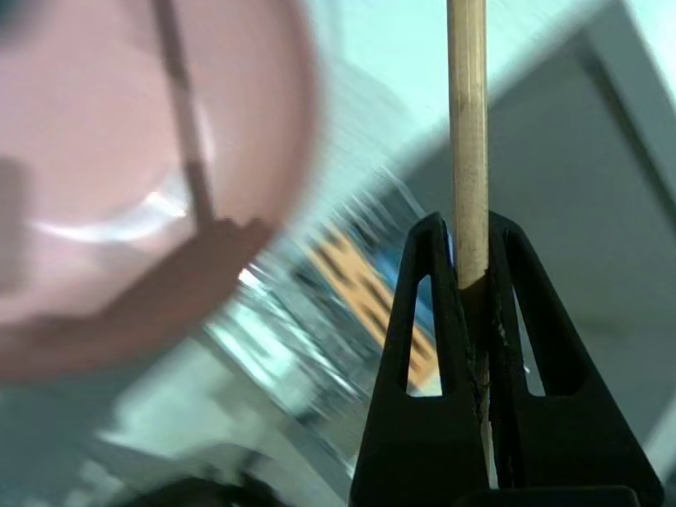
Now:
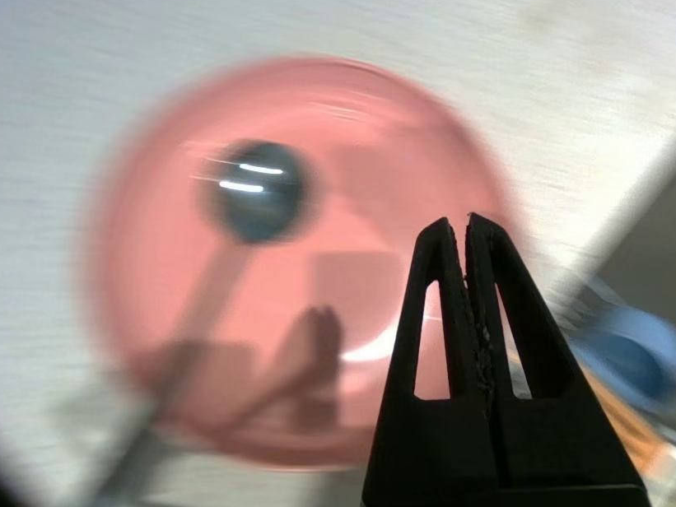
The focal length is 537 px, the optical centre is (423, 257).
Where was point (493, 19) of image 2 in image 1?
out of view
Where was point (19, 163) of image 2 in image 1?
out of view
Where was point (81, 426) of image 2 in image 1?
out of view
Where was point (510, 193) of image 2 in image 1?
[333, 68]
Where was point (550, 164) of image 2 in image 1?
[385, 46]
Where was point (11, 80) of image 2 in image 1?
out of view
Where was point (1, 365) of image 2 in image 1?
out of view
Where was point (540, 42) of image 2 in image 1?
out of view
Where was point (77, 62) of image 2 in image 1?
out of view
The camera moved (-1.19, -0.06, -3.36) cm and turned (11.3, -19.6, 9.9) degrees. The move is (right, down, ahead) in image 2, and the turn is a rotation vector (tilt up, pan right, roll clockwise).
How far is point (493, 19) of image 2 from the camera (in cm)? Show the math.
Same point in image 1: out of view, so can't triangulate
Depth by eye: about 33.6 cm
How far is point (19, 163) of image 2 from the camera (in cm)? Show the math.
Same point in image 1: out of view, so can't triangulate
Depth by eye: about 28.7 cm
